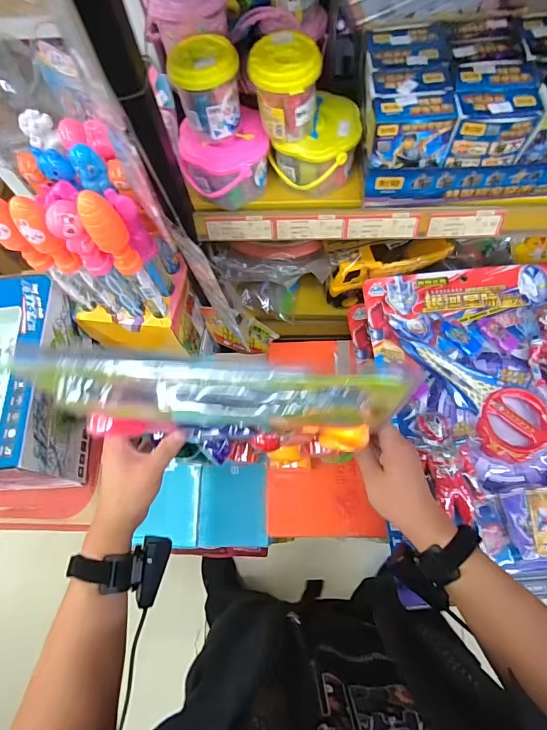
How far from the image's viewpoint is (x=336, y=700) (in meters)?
0.307

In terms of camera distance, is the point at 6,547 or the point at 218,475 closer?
the point at 218,475

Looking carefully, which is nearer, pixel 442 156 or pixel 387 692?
pixel 387 692

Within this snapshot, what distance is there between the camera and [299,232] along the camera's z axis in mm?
547

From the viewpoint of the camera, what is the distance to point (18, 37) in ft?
1.532

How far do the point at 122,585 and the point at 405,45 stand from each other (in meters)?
0.650

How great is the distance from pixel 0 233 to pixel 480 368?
67.6cm

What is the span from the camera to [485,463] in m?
0.599

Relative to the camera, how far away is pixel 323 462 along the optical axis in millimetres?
629

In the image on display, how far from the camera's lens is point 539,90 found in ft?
1.346

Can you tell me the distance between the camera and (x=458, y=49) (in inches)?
17.39

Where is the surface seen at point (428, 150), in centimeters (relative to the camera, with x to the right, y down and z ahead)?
(16.5, -23.0, 44.2)

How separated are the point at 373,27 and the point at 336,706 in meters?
0.651

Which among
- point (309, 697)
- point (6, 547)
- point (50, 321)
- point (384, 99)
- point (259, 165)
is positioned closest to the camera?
point (309, 697)

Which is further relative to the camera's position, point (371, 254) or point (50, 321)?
point (371, 254)

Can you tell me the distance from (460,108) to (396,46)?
114mm

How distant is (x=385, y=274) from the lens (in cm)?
69.7

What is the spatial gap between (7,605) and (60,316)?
1.398 metres

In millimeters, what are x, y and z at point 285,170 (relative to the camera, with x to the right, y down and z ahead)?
(14, -237, 505)

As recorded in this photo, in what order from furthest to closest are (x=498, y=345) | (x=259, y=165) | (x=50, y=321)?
(x=498, y=345), (x=50, y=321), (x=259, y=165)

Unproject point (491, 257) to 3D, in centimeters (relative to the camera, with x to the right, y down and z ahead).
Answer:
(38.7, -19.1, 73.5)

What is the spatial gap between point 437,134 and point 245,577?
52.86 inches

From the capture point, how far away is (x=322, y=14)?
518 mm
